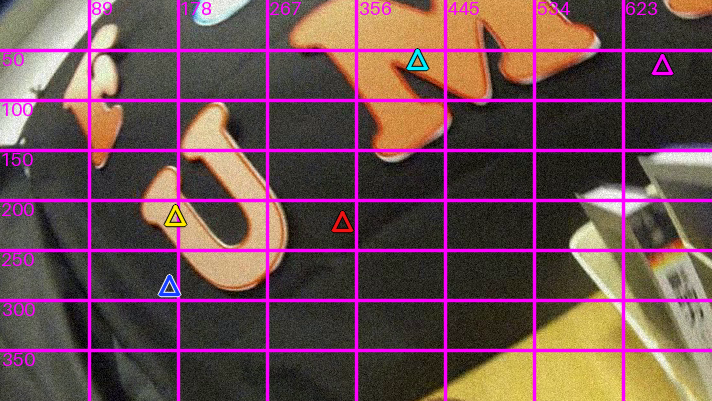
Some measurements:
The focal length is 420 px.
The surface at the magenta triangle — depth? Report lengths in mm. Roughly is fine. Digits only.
474
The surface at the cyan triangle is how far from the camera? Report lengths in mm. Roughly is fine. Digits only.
565
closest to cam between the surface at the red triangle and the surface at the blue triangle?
surface at the red triangle
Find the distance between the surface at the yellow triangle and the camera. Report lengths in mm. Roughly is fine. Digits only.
755
